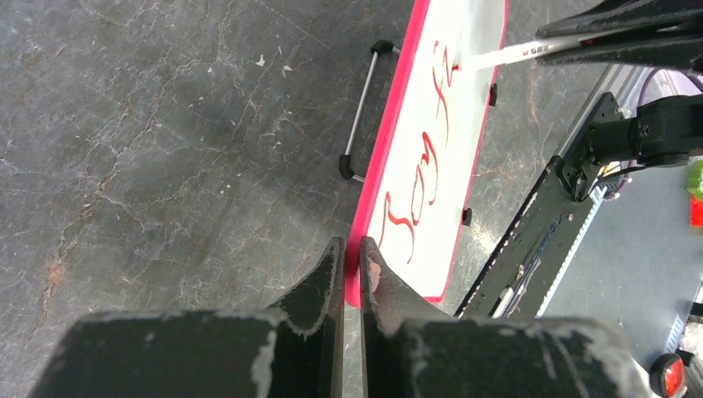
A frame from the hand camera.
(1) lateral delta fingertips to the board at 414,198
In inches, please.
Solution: Right: 1.4 in.
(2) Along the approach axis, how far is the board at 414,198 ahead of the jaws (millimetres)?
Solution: 51 mm.
